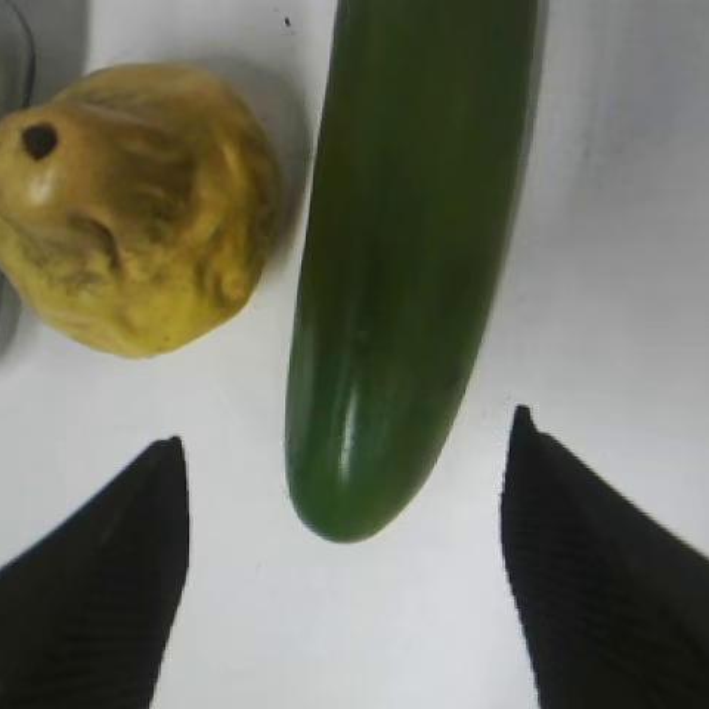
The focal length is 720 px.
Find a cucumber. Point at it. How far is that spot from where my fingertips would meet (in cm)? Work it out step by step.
Where the fingertips would meet: at (346, 479), depth ≈ 12.1 cm
Cucumber: at (420, 146), depth ≈ 15.4 cm
Ahead = object depth - fingertip depth = 15.4 - 12.1 = 3.3 cm
Right of the fingertips ≈ 1.5 cm
Down from the fingertips ≈ -6.4 cm
Distance = √(ahead² + right² + down²) = √(3.3² + 1.5² + (-6.4)²) = 7.4 cm
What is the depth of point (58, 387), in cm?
23.3
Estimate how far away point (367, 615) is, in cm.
20.7
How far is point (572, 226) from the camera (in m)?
0.181
